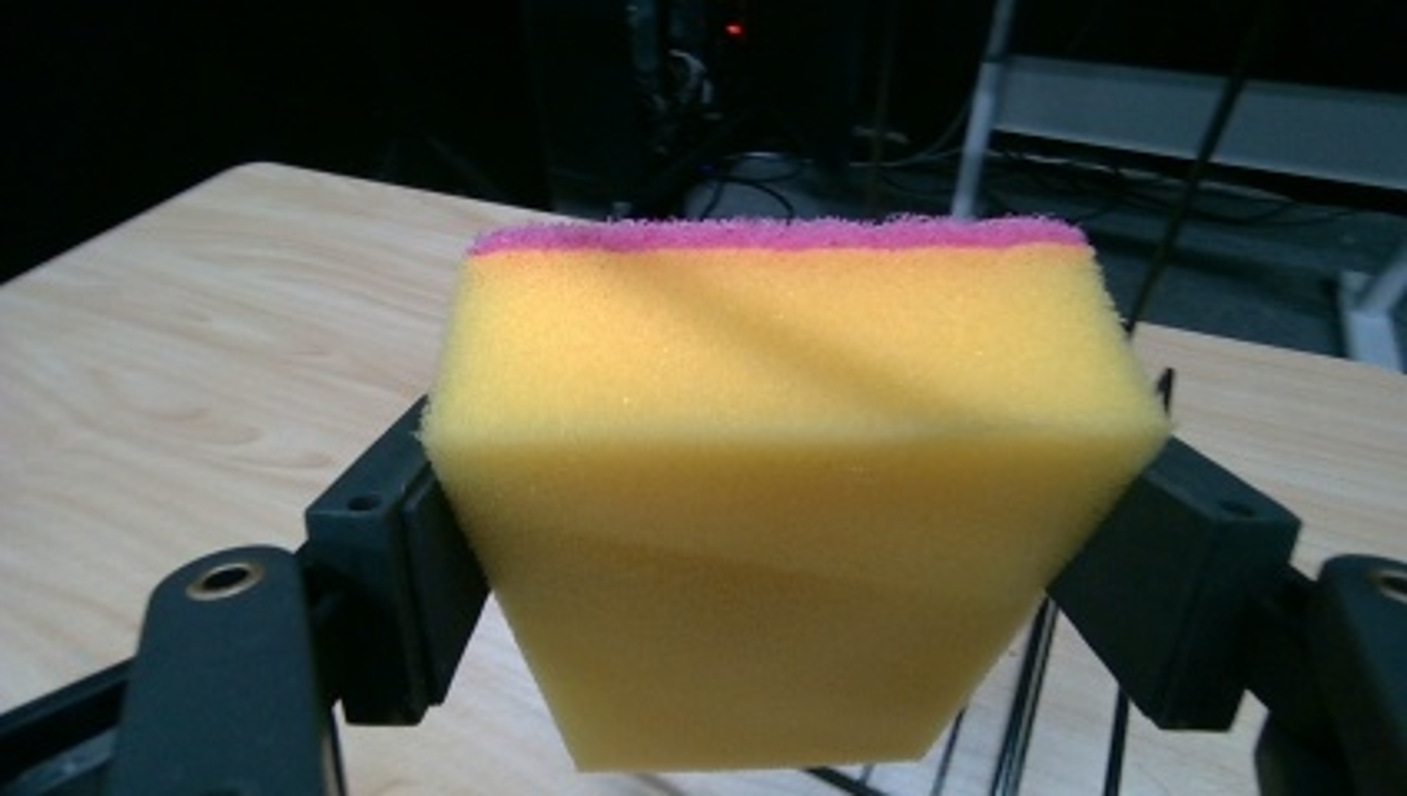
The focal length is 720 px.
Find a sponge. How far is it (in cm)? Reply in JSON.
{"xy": [794, 432], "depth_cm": 5.9}
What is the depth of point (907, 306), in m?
0.064
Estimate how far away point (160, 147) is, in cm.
101.8
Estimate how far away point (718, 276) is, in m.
0.065
